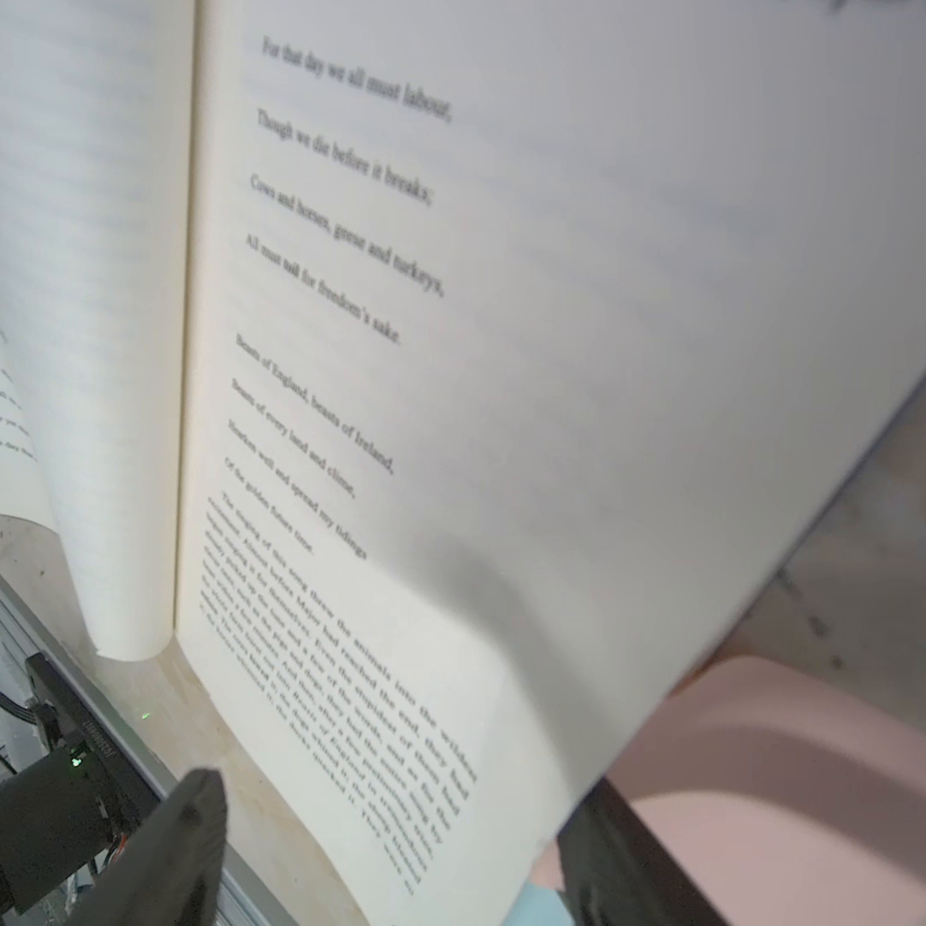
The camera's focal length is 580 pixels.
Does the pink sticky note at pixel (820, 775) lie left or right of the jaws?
I'm going with right.

